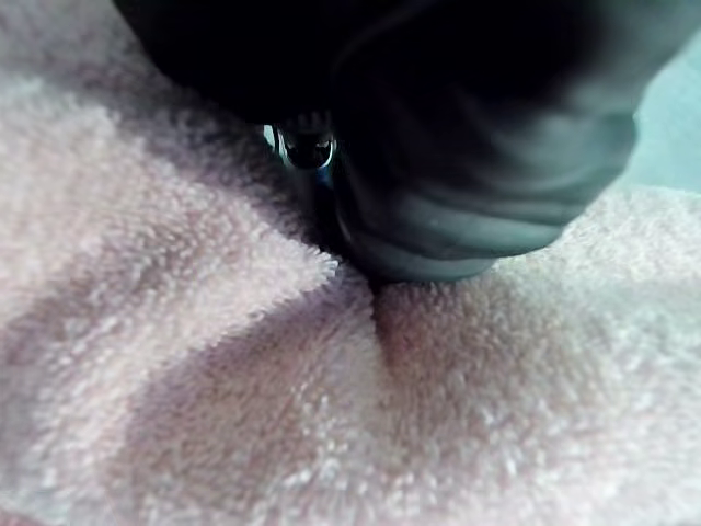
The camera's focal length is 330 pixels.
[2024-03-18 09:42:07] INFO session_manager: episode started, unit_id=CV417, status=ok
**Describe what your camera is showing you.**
A fluffy, pale pink cloth that looks like a towel fills most of the view, with soft folds running across it. A dark gripper reaches in from the top and presses into the cloth, with a small shiny metallic part visible beside it. A pale bluish-green surface shows at the upper right.

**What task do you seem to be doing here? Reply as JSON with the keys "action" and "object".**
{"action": "gripping or pinching", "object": "fluffy pink cloth"}

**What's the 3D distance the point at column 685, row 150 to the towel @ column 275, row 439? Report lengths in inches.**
7.9 inches

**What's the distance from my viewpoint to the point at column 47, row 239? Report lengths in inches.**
2.8 inches

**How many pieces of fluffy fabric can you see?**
Just one

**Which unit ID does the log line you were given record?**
CV417

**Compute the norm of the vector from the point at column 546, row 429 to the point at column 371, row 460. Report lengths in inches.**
1.4 inches

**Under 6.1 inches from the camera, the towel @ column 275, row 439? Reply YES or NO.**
YES

